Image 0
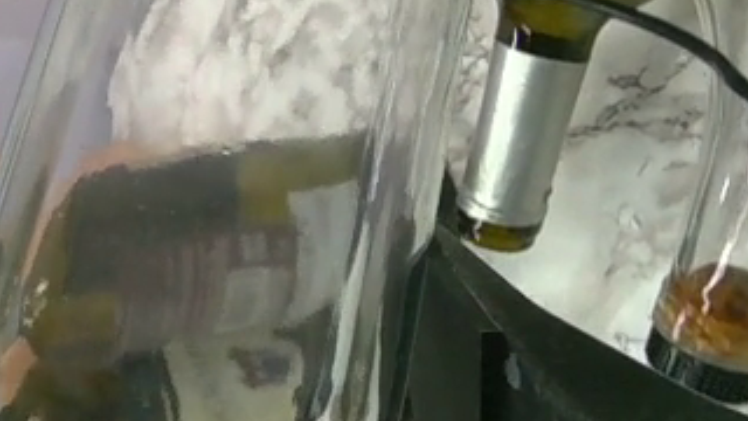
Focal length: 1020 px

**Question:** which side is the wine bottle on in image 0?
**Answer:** Left

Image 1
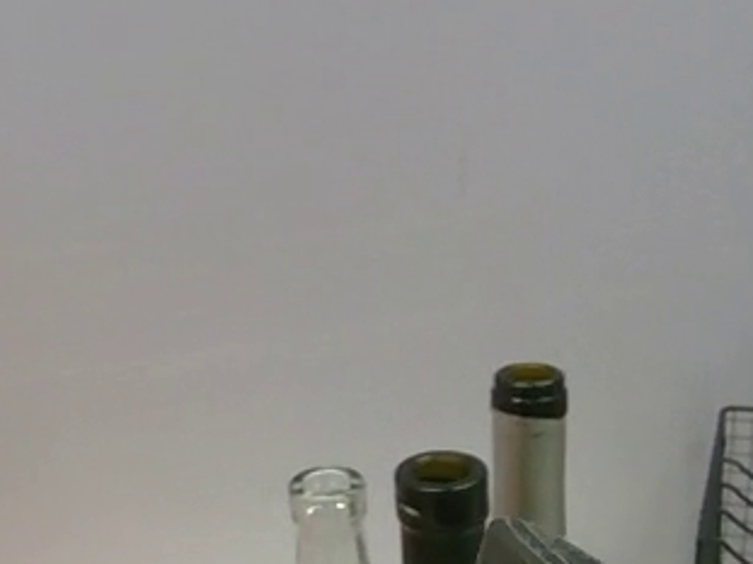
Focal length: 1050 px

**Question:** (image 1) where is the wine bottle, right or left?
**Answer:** Right

